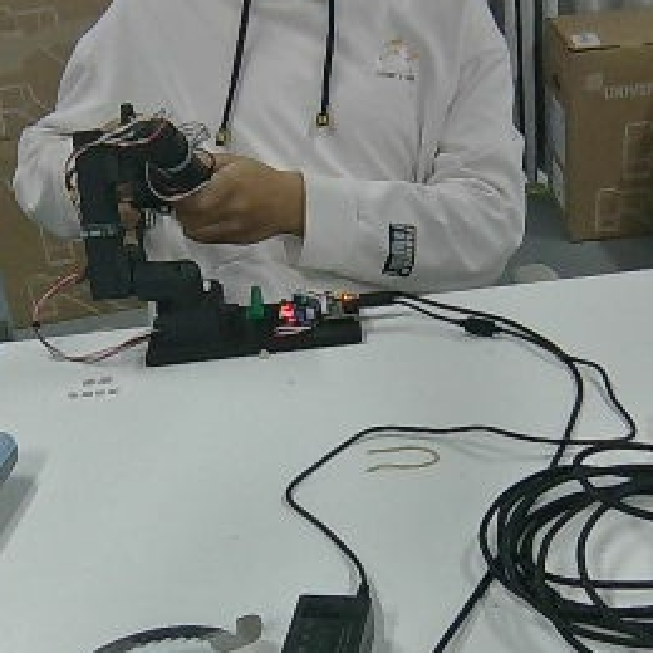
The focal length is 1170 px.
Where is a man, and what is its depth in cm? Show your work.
Location: (345, 71)
Edges: (61, 90), (507, 66)
Size in the image = √((507 - 61)² + (90 - 66)²) = 447 px
Actual size ≈ 53.8 cm
Distance from the camera = focal length × actual size / size in the image = 1170 × 53.8 / 447 = 140.8 cm
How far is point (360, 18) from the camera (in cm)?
132.9
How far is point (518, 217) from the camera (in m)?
1.36
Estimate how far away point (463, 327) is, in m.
1.05
